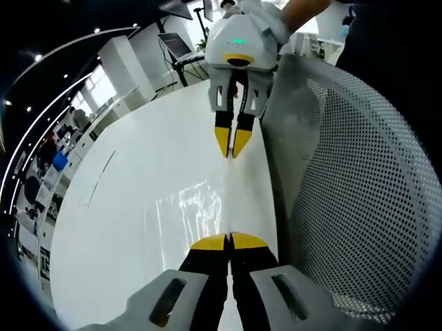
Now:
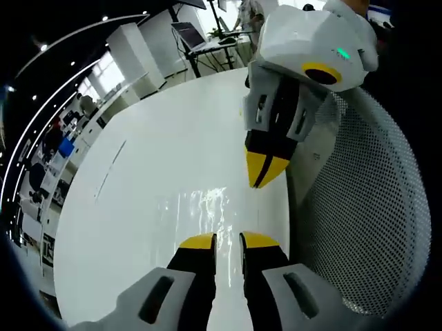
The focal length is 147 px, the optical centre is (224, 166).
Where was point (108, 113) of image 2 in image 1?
[99, 126]
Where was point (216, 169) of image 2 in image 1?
[201, 171]
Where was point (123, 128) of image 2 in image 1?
[114, 139]
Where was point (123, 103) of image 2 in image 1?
[114, 116]
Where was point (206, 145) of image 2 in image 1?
[192, 148]
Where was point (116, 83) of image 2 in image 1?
[108, 97]
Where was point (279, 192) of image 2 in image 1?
[267, 188]
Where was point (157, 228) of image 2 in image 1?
[143, 234]
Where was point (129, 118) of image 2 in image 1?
[119, 129]
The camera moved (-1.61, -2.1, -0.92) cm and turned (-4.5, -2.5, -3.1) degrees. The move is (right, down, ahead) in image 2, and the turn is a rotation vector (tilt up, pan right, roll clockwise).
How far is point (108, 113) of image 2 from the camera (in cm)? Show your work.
Match in image 1: (99, 126)
Lens distortion: too large to triangulate
Estimated depth ≈ 245.7 cm
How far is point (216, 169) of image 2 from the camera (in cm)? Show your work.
Match in image 1: (201, 171)
Lens distortion: small
Without the rotation = (201, 171) rotated by (4.5, 2.5, 3.1) degrees = (208, 158)
Disparity in y = 158 - 169 = -11 px
Pixels from centre = 158 - 166 = -8 px
Depth = (focal length * move down - pixels from centre * move ahead) / disparity = (147 * (-2.1) - (-8) * (-0.92)) / (-11) = (-308.7 - 7.36) / (-11) = -316.06 / (-11) = 28.7 cm
